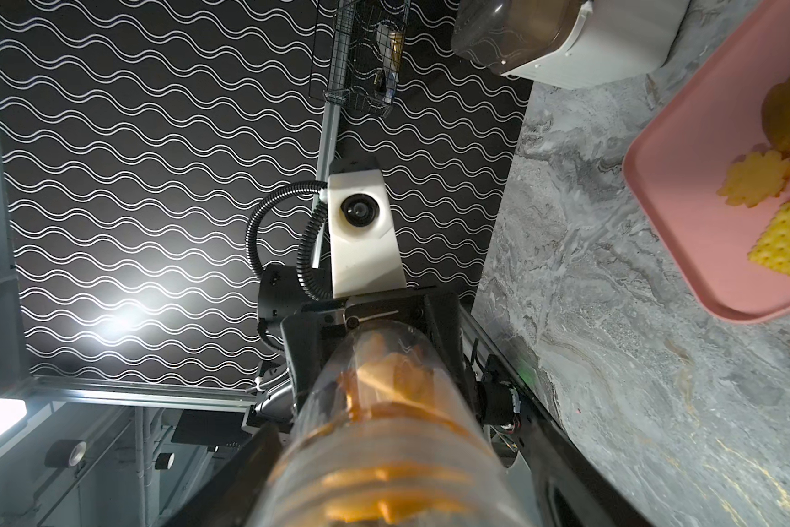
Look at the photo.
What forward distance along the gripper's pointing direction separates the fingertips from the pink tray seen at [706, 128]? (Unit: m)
About 0.261 meters
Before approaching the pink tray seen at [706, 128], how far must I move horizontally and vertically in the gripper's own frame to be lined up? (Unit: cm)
Right by 28.7 centimeters; up by 6.7 centimeters
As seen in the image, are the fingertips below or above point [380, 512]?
Above
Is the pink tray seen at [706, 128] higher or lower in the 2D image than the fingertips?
Higher
